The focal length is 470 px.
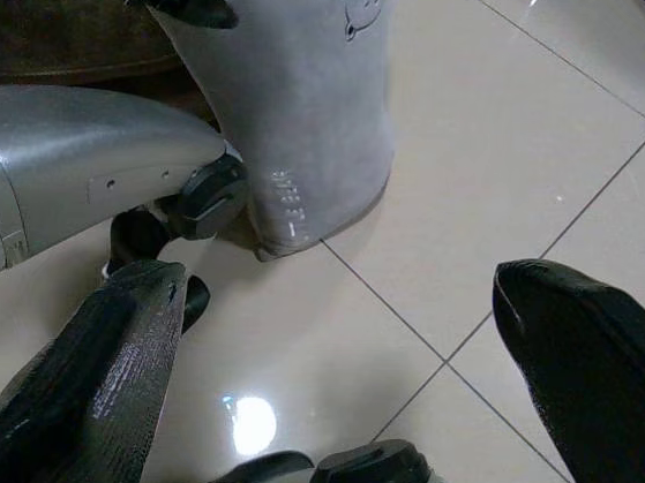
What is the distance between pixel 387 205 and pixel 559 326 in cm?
64.6

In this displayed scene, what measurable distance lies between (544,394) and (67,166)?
0.257 m

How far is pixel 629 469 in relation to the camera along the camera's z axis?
2.69 inches

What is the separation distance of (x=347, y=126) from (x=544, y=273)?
458 millimetres

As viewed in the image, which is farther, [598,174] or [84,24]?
[598,174]

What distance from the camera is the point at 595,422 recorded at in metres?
0.074

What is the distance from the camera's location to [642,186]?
2.487ft

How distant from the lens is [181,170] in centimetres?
36.4

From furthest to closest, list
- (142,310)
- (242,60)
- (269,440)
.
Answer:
(269,440)
(242,60)
(142,310)

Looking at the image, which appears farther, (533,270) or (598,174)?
(598,174)

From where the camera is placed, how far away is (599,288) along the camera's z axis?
7.8 centimetres

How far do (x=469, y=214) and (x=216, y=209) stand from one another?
446mm

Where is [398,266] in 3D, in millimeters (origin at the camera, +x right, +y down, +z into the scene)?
(111, 37, 691)

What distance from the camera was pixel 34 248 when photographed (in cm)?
26.1

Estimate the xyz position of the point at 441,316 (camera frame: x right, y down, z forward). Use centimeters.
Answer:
(16.7, 10.6, 67.0)

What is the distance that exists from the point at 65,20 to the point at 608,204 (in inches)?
30.39

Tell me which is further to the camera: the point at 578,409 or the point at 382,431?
the point at 382,431

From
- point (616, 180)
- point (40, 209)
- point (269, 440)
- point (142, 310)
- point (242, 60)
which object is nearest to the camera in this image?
point (142, 310)

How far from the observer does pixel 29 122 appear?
0.243 m

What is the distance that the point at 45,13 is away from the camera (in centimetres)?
43.2

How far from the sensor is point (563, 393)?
0.269ft

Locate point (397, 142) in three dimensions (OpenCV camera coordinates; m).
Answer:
(0.120, -0.160, 0.759)

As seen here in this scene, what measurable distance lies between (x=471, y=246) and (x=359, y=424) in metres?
0.304
